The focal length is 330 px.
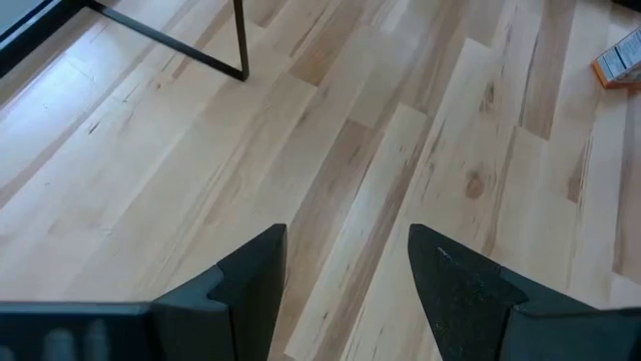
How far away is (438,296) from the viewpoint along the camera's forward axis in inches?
3.33

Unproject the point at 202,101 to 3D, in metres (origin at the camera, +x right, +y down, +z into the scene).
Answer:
(-0.124, -0.085, 0.335)

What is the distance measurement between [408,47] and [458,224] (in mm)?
225

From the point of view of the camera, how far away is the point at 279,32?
383mm

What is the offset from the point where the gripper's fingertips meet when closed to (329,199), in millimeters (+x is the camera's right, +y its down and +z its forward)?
(-4, -4, 204)

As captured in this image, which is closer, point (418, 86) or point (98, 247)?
point (98, 247)

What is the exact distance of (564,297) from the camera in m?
0.061

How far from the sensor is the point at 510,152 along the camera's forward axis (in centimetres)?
36.2

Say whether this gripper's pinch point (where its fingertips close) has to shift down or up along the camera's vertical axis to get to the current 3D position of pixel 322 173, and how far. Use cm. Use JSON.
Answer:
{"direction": "up", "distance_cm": 2.9}

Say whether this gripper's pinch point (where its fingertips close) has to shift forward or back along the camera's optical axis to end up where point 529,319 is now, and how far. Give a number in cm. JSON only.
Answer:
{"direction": "back", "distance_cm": 5.7}

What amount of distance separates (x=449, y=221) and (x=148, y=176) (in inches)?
11.45

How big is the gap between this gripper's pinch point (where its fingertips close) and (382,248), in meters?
0.203

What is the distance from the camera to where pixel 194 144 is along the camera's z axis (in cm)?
31.6

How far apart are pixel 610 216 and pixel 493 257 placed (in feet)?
0.506

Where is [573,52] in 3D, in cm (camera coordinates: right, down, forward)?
(34.1, -17.8, 43.6)

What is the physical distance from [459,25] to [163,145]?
394 millimetres

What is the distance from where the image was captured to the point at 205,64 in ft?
1.155

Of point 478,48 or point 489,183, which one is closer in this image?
point 489,183

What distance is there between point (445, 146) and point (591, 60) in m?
0.275

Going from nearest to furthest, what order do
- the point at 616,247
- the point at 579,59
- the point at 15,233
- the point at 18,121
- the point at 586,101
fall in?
1. the point at 15,233
2. the point at 18,121
3. the point at 616,247
4. the point at 586,101
5. the point at 579,59

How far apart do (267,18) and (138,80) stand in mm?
164

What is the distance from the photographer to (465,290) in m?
0.072

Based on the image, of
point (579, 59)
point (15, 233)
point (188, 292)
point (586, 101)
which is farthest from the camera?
point (579, 59)

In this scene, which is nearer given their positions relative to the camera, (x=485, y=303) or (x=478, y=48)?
(x=485, y=303)

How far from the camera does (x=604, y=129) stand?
392mm

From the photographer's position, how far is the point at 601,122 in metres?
0.396

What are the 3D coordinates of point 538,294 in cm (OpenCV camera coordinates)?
(4.1, 2.1, 6.1)
